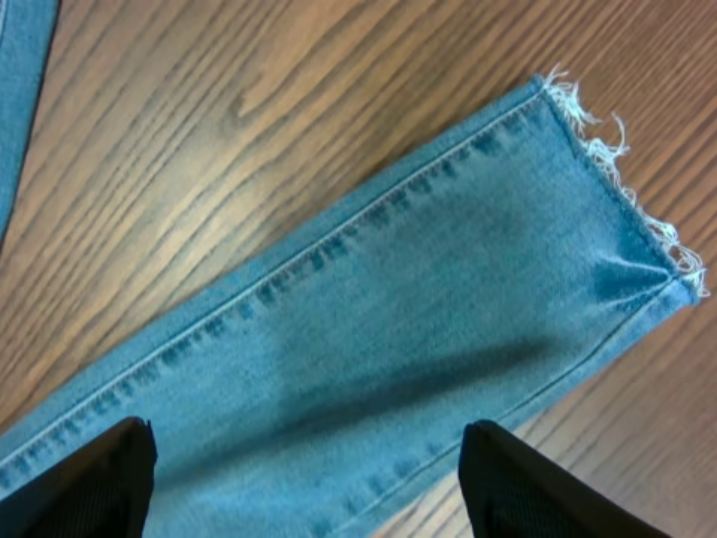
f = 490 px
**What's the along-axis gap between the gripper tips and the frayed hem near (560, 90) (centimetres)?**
About 15.6 cm

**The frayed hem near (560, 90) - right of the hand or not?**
Yes

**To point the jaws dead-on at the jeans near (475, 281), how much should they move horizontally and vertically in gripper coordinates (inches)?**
3.1 in to the right, 1.1 in down

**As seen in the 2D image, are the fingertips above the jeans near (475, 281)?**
No

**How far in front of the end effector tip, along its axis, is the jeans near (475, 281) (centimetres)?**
About 13.2 cm

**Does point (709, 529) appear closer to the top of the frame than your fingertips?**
No

